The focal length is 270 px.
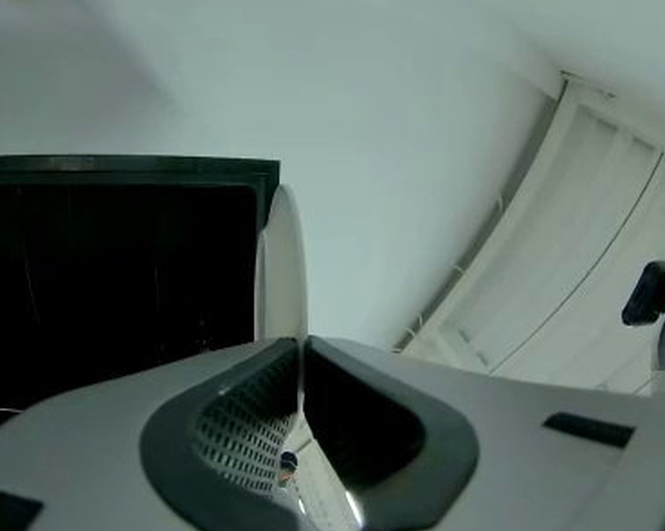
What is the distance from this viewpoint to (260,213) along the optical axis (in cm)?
35.2

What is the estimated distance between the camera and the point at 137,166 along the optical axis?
25.9 centimetres

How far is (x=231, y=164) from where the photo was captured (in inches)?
12.37

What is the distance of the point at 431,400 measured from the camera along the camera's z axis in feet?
0.233

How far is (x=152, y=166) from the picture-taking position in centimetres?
26.7

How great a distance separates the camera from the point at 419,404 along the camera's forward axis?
70 millimetres
